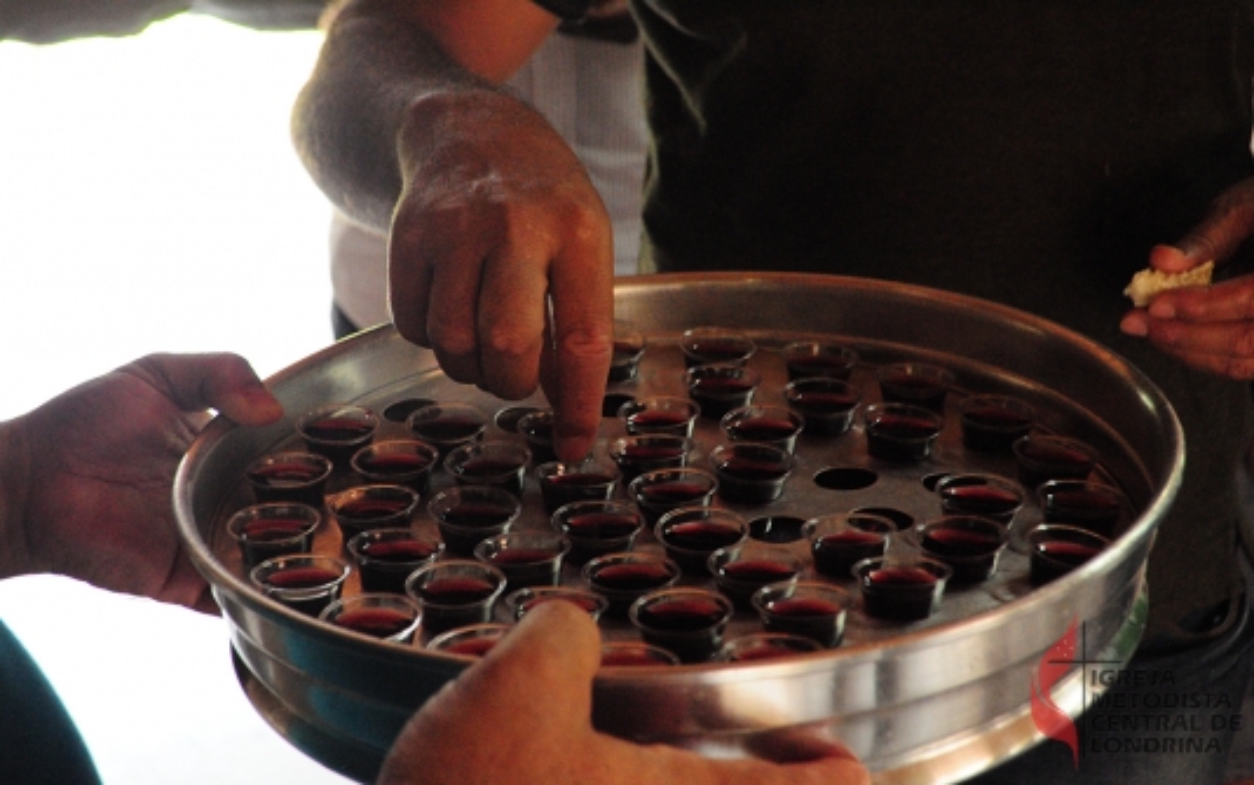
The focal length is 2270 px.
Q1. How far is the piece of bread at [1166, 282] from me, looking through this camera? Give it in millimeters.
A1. 935 millimeters

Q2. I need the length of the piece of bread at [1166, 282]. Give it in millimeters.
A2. 38 millimeters

